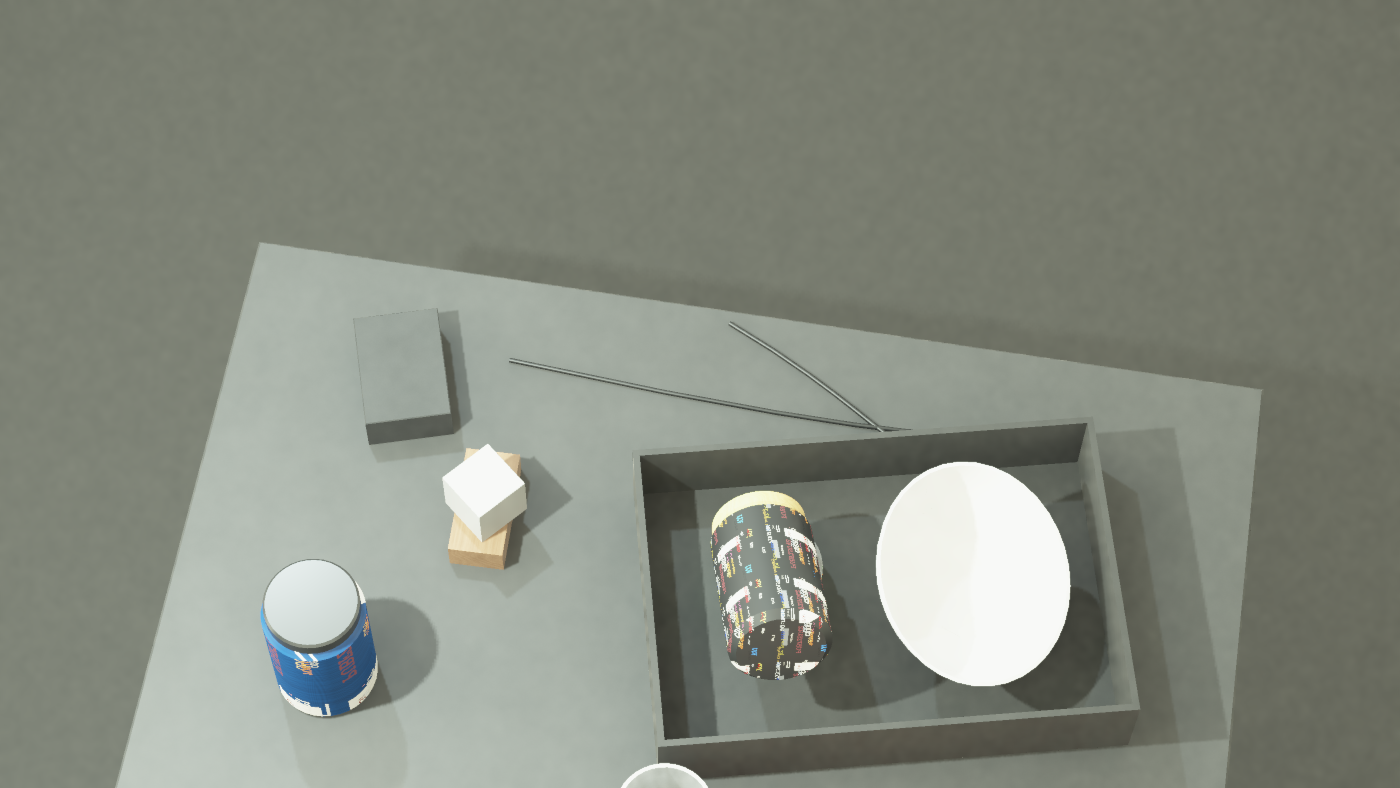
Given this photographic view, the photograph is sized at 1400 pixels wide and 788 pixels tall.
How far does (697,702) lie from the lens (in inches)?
102.29

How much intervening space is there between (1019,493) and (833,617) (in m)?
0.186

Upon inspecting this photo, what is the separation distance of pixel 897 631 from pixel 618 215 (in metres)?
1.218

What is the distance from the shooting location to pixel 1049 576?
2596 millimetres

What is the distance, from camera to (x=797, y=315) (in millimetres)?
3573

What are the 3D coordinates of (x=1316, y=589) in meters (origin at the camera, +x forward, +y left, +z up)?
(3.424, -0.658, -0.209)

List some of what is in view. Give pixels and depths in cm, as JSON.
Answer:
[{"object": "block", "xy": [485, 493], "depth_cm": 260.3}]

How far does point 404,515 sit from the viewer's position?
267.7 cm

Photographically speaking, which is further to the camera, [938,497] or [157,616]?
[157,616]

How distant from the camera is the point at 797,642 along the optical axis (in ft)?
8.177

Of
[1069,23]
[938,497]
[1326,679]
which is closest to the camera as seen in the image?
[938,497]

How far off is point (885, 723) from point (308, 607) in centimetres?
45.9

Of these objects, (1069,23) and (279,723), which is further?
(1069,23)

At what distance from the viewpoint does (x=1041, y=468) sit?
2.700 meters

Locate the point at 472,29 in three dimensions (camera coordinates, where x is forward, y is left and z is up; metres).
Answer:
(3.747, 0.266, 0.426)

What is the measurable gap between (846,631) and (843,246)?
105.2cm

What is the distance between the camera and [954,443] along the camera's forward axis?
8.699 ft

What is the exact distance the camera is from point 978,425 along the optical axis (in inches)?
103.82
